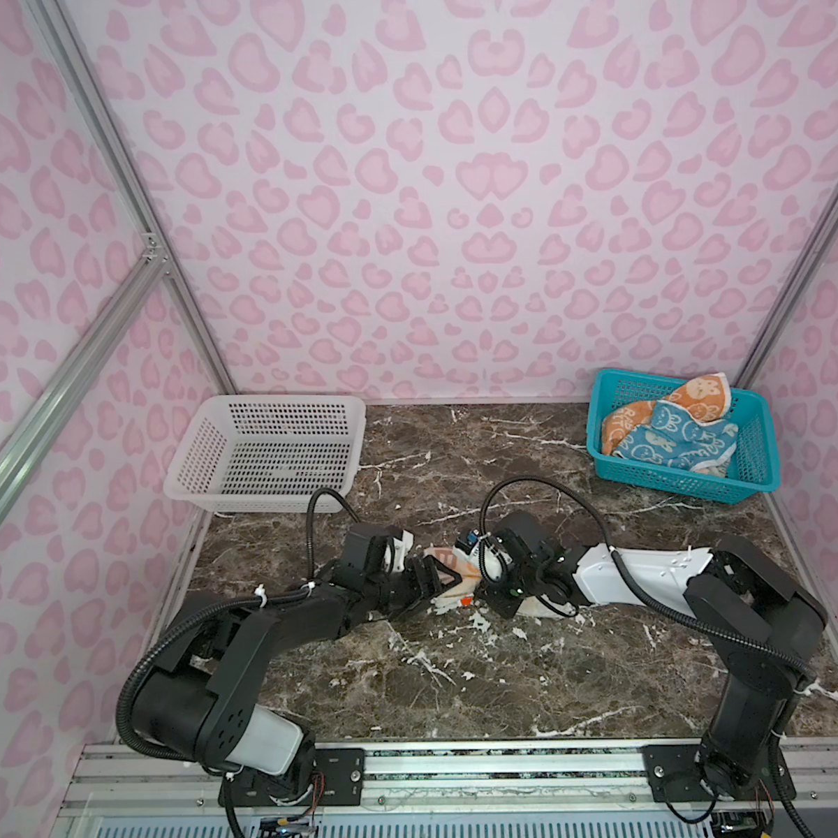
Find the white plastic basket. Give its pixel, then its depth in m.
(231, 453), 1.127 m
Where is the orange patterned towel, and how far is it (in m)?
(703, 398), 1.093 m
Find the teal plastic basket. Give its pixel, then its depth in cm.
(755, 466), 101.8 cm
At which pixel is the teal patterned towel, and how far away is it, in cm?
(672, 436), 111.0 cm
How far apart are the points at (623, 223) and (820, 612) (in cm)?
72.3
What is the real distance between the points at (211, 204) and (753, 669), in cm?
103.5
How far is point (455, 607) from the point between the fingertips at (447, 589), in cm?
4.1
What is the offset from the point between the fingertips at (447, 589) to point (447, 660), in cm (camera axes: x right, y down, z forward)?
0.2, 10.8, -3.8
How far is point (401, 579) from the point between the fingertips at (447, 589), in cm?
11.5
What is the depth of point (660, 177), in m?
0.887
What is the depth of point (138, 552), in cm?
91.2
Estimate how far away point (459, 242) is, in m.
0.978
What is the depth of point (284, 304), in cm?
106.4
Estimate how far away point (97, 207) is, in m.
0.813
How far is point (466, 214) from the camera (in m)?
0.939
